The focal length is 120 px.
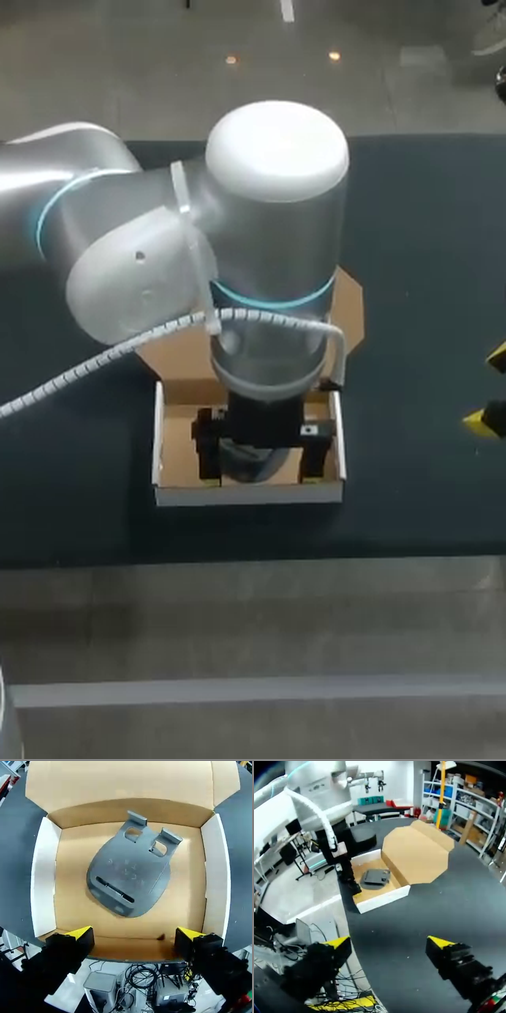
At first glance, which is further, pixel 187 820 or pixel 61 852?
pixel 61 852

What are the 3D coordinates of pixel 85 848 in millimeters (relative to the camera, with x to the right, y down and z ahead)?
(-48, -45, 129)

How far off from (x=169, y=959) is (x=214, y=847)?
0.381ft

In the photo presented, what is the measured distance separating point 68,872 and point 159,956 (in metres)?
0.132

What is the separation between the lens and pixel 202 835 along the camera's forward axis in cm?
11.1

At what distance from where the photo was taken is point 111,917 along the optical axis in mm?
125

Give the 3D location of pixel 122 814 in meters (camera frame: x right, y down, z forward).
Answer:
(-0.005, -0.079, 0.113)

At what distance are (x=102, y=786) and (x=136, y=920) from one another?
141 mm

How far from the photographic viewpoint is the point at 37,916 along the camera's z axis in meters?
0.104

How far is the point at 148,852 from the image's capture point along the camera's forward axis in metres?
0.103

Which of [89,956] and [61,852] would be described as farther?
[61,852]

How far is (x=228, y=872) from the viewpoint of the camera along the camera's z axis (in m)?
0.075

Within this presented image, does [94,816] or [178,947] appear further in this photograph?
[94,816]

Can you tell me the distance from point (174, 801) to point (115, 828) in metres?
0.071

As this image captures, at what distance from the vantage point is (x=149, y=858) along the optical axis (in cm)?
10.3

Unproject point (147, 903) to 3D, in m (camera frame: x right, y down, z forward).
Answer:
(0.020, 0.015, 0.110)

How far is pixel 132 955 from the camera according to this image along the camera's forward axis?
9.5cm

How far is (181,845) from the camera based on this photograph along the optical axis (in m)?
0.117

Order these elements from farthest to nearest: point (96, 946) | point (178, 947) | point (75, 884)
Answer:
point (75, 884), point (96, 946), point (178, 947)

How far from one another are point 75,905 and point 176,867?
0.120m

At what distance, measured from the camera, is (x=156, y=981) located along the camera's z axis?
721mm

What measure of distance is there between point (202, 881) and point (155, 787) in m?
0.110

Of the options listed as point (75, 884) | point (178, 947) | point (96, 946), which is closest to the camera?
point (178, 947)
